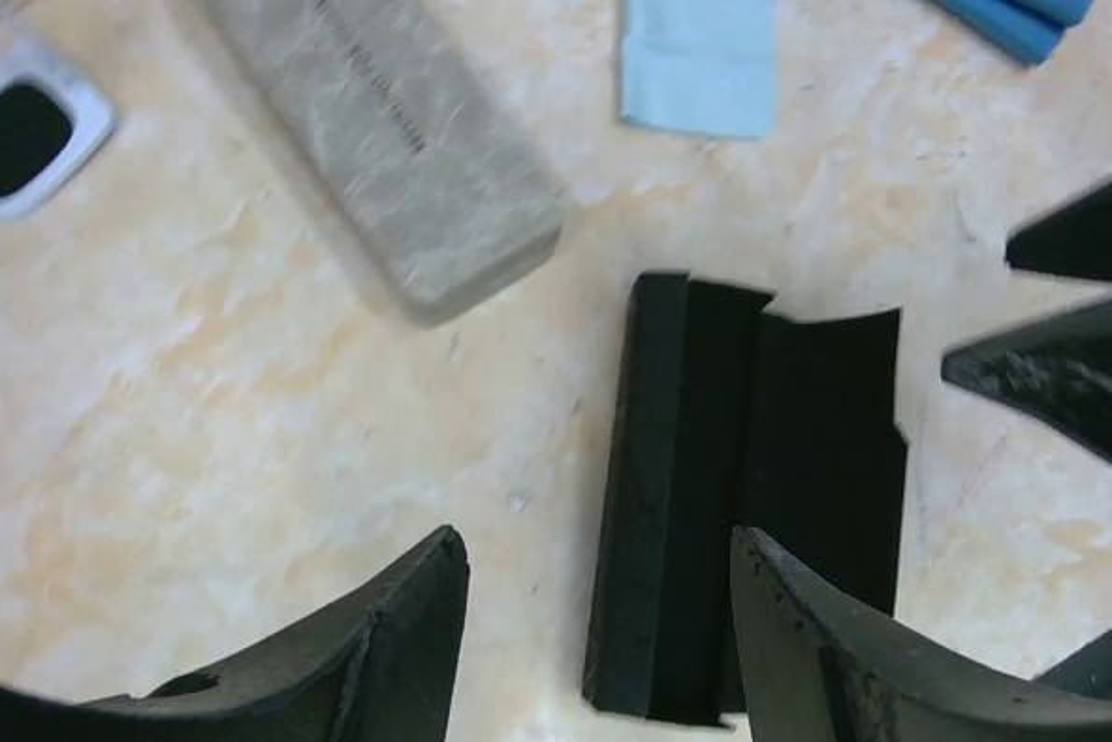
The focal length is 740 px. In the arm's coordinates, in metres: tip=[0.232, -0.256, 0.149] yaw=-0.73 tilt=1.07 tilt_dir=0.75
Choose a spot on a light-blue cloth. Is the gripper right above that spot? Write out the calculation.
Light-blue cloth: at (700, 74)
Spot straight below the gripper: (549, 569)
Gap right in the picture: about 0.062 m
Gap up in the picture: about 0.211 m
Picture right, in the arm's axes = (cos(yaw), sin(yaw)) = (cos(-0.73), sin(-0.73)) = (0.745, -0.667)
Picture up, in the arm's axes = (-sin(yaw), cos(yaw)) = (0.667, 0.745)
Move = gap right * picture right + gap up * picture up = 0.062 * (0.745, -0.667) + 0.211 * (0.667, 0.745) = (0.187, 0.116) m
Goal = tip + move = (0.232, -0.256) + (0.187, 0.116) = (0.419, -0.140) m
Distance to move = sqrt(0.187^2 + 0.116^2) = 0.220 m
Lined up (within 0.02 m)? 0.220 >= 0.02, so no
